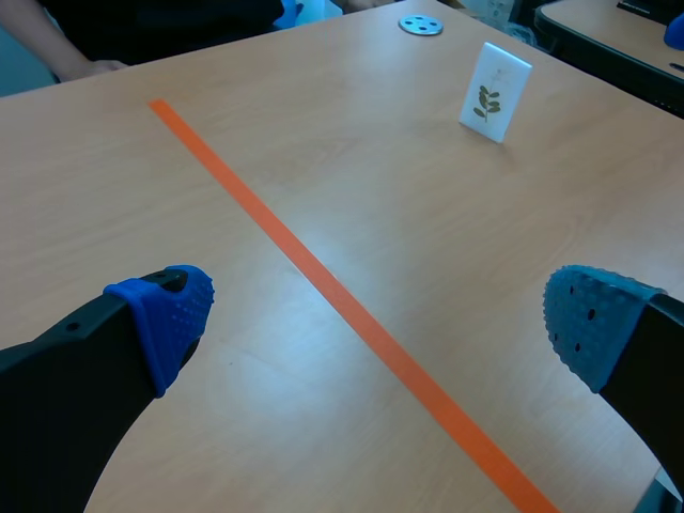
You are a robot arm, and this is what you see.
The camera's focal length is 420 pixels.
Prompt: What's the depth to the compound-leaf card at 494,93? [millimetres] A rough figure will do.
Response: 489

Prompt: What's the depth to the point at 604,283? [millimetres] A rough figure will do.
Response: 88

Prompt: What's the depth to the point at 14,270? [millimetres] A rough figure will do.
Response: 337

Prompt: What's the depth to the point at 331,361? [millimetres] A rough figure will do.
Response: 312

